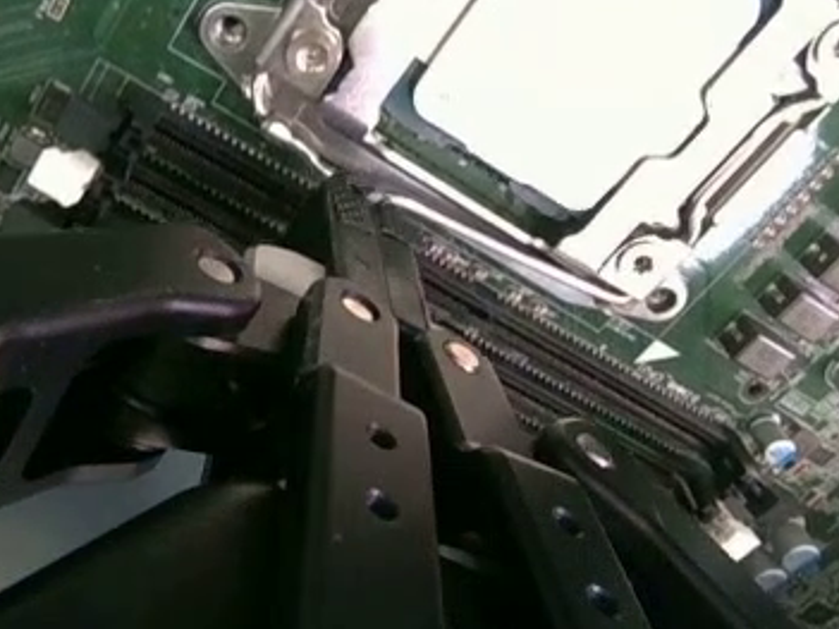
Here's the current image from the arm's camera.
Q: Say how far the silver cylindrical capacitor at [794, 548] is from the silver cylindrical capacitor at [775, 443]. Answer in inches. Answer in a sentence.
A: The distance separating the silver cylindrical capacitor at [794, 548] and the silver cylindrical capacitor at [775, 443] is roughly 1.2 inches.
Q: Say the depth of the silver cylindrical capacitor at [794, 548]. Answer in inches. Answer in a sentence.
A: Relative to the camera, the silver cylindrical capacitor at [794, 548] sits at a depth of 7.9 inches.
